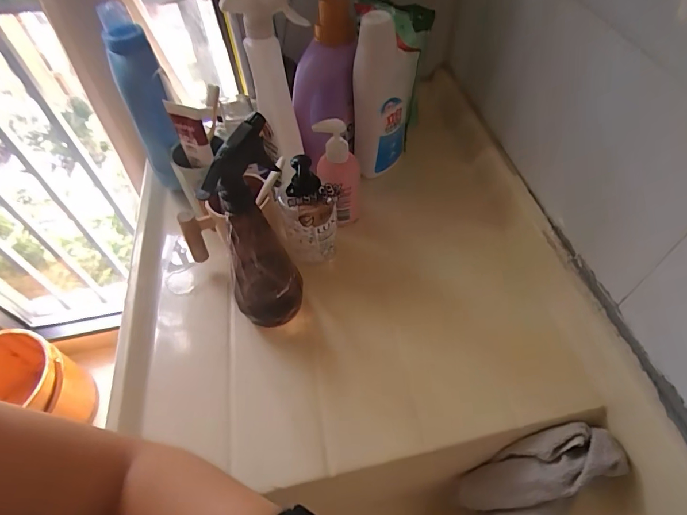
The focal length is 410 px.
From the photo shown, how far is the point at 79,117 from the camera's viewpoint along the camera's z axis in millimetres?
987

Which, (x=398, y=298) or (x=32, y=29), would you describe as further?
(x=32, y=29)

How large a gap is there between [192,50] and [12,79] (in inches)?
15.00

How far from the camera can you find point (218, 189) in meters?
0.367

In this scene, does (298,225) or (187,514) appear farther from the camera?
(298,225)

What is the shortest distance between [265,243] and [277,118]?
0.209 m

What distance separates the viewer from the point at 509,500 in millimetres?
433

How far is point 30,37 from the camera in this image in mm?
853

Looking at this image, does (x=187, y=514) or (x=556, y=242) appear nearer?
(x=187, y=514)

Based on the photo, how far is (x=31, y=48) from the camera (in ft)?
2.830

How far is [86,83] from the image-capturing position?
715 millimetres

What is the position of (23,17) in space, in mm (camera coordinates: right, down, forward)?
(-610, -461, 833)

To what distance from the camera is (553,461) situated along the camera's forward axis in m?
0.430

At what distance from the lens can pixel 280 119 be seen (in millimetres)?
567

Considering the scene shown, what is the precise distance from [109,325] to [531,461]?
55.42 inches

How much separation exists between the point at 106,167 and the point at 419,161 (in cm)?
81.9

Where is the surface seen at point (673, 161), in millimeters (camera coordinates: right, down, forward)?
(826, -242, 959)

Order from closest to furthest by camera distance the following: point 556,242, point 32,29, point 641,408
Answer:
point 641,408
point 556,242
point 32,29

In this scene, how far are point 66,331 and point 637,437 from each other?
1.582m

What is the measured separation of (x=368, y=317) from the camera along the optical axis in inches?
21.03

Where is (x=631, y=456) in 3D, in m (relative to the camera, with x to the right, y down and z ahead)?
(0.312, 0.216, 0.419)

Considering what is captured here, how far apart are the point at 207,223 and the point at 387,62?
1.064ft

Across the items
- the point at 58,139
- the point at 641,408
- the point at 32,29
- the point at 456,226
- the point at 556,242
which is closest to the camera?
the point at 641,408
